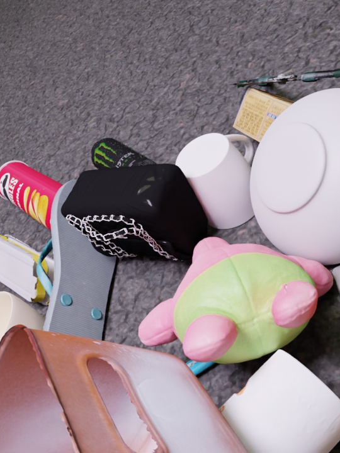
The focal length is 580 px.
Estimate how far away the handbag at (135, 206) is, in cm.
67.4
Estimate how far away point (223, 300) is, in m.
0.50
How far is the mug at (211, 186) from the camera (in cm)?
68.2
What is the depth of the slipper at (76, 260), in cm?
72.2
